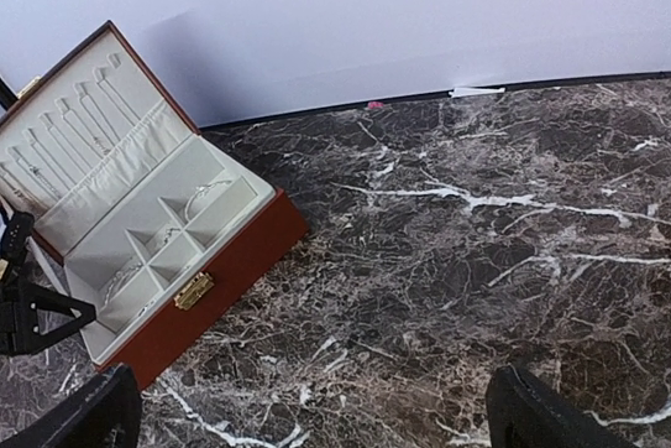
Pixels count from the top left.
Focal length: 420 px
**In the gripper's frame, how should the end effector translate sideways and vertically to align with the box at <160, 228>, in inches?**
7.2 in to the left / 6.8 in down

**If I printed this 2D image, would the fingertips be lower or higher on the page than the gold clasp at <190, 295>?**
lower

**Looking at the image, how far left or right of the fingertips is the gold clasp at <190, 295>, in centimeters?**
10.2 cm to the left

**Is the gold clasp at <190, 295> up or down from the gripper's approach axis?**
down

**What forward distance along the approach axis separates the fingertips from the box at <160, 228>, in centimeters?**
roughly 34.8 cm

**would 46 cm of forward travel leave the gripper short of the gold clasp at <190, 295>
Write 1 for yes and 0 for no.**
0

